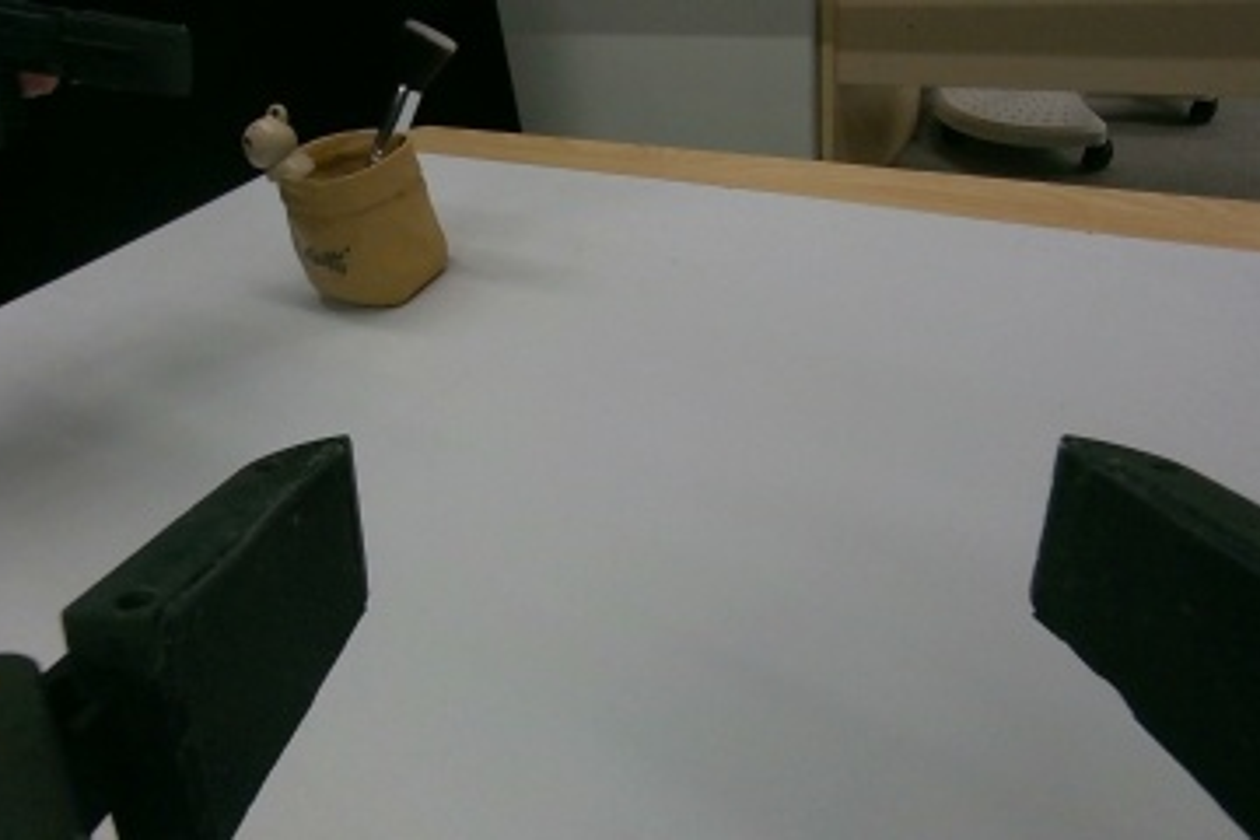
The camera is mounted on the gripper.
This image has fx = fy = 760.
- The tan pouch-shaped brush holder near 365,225 width?
- Roughly 3.0 inches.
- How far does the tan pouch-shaped brush holder near 365,225 lie from the point of view of this shot?
- Roughly 15.6 inches.
